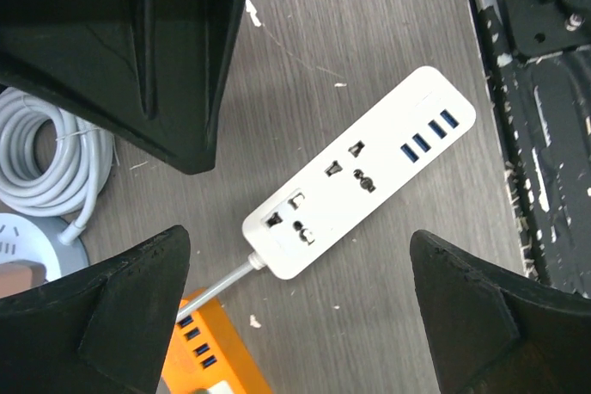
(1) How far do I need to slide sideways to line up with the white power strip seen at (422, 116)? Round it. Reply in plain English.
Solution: Measured sideways from the fingers, the position of the white power strip seen at (422, 116) is 7 cm to the right.
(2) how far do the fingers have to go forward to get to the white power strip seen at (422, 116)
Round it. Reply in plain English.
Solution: Depth-wise, along the approach, the white power strip seen at (422, 116) lies in front of the fingers by 10 cm.
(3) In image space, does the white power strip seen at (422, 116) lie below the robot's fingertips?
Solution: No.
